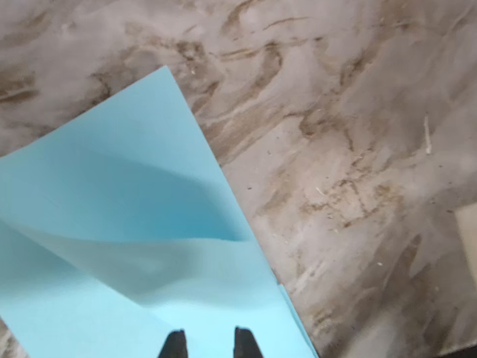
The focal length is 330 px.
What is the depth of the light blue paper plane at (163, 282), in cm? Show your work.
True size ≈ 9.8 cm
Edges: (28, 354), (253, 236)
Size in pixels = √((253 − 28)² + (354 − 236)²) = 254 px
Depth = focal length × true size ÷ size in pixels = 330 × 9.8 ÷ 254 = 12.7 cm
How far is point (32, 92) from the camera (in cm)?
12.2
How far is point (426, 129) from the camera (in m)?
0.17
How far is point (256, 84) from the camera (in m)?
0.14
